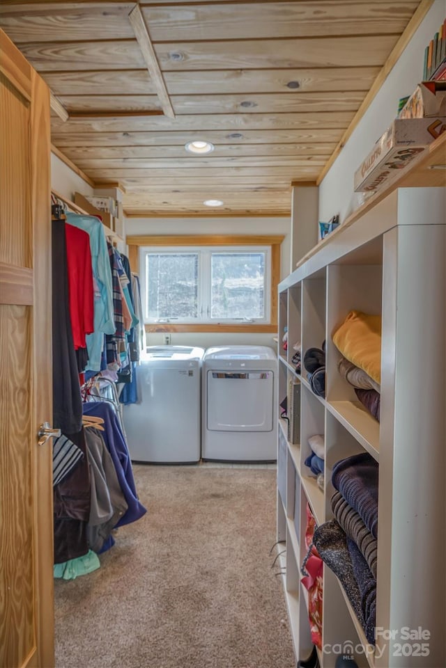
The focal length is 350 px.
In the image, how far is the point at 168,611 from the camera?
5.09 ft

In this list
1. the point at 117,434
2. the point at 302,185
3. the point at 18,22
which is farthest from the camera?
the point at 302,185

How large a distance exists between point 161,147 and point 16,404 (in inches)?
65.2

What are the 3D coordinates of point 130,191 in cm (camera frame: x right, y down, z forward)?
(-74, -115, 280)

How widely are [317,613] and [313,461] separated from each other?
1.48ft

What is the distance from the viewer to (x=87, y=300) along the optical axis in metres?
1.70

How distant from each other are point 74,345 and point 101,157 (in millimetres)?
1243

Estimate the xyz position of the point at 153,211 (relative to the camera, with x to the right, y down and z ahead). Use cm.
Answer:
(-68, -121, 343)

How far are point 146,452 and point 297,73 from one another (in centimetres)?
282

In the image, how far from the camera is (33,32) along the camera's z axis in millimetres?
1159

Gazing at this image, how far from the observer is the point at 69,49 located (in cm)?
124

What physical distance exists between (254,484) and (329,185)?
2.20 metres

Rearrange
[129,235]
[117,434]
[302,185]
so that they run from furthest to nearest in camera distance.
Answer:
[129,235] → [302,185] → [117,434]

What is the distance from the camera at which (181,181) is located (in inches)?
102

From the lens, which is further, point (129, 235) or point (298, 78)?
point (129, 235)

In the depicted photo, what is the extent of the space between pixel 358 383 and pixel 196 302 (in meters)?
2.90

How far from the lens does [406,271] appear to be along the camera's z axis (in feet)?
1.65

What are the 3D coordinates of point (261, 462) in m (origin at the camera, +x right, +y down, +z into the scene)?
(0.34, 1.14, 3.09)

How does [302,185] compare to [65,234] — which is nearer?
[65,234]

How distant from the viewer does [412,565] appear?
512 mm

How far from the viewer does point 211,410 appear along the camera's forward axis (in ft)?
10.0

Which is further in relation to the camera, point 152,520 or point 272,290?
point 272,290

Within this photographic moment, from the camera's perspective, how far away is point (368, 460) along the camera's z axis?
0.82 meters
